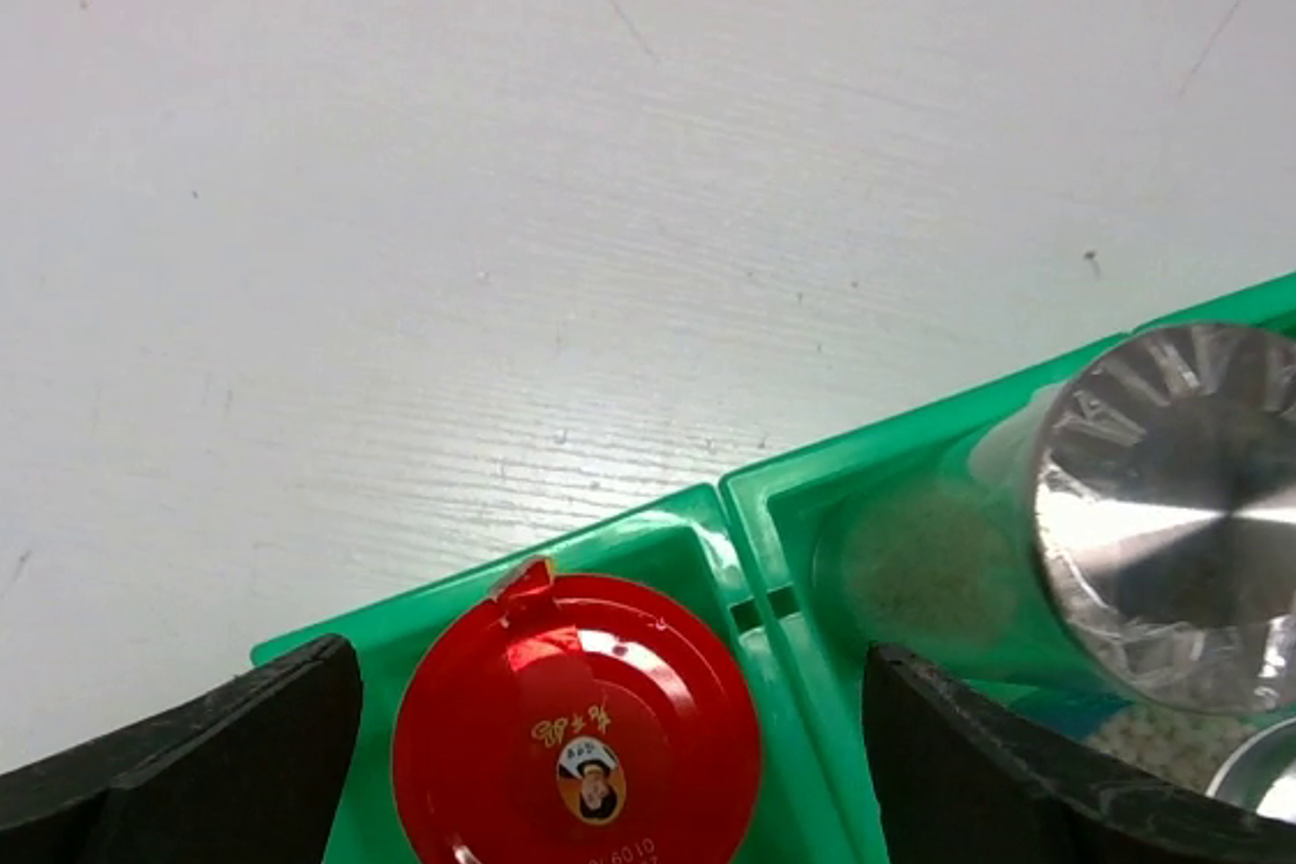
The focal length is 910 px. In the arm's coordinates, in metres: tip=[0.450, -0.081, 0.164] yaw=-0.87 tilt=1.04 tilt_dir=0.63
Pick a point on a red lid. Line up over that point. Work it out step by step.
Red lid: at (576, 754)
Spot straight below the gripper: (601, 662)
Offset right in the picture ≈ -0.004 m
Offset up in the picture ≈ -0.016 m
Picture right, in the arm's axes = (cos(yaw), sin(yaw)) = (cos(-0.87), sin(-0.87)) = (0.645, -0.764)
Picture up, in the arm's axes = (-sin(yaw), cos(yaw)) = (0.764, 0.645)
Move = offset right × picture right + offset up × picture up = -0.004 × (0.645, -0.764) + (-0.016) × (0.764, 0.645) = (-0.015, -0.007) m
New position = tip + move = (0.450, -0.081) + (-0.015, -0.007) = (0.435, -0.088) m
Distance to move = √((-0.015)² + (-0.007)²) = 0.017 m
Lined up already (within 0.02 m)? 0.017 < 0.02, so yes
